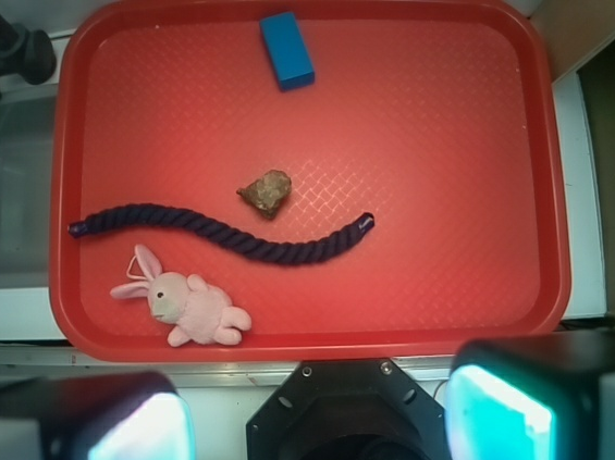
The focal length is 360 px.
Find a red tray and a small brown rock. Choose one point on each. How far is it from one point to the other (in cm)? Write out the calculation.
Red tray: at (545, 196), depth: about 29.0 cm
Small brown rock: at (265, 194), depth: about 27.2 cm
Difference across the image: about 22.9 cm
Depth difference = 29.0 - 27.2 = 1.8 cm
Total distance = sqrt(difference across the image^2 + depth difference^2) = sqrt(22.9^2 + 1.8^2) = 23.0 cm
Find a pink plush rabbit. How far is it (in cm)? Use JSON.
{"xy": [186, 305], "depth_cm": 26.5}
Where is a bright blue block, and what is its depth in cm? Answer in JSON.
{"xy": [286, 49], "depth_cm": 29.4}
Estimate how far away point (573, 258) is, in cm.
29.3
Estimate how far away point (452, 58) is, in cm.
30.3
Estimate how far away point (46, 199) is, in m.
0.30
